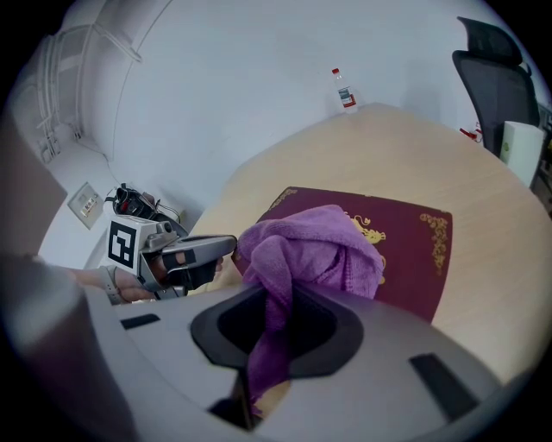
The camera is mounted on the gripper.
The camera sees the spot at pixel <179, 130> at a depth of 79.8 cm.
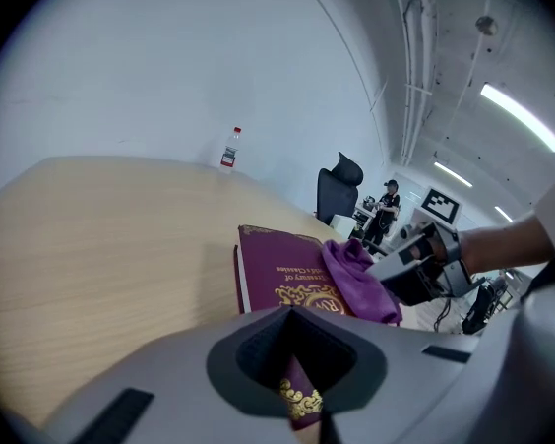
The camera sees the spot at pixel <260, 302> at a depth of 11.7 cm.
